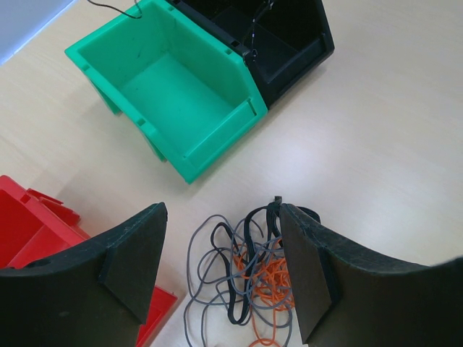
Please find the distance between the green bin at (181,95) and the gripper's fingertips. (in cm) Round it. -> about 25 cm
From the fingertips, how far forward (along the gripper axis) is the black bin at (289,37)? (in cm) Round it. -> about 29 cm
How far do the fingertips need to slide left or right to match up with the black bin at (289,37)? (in cm) Round it. -> right by 8 cm
Align with the red bin at (29,231): left or right? -> left
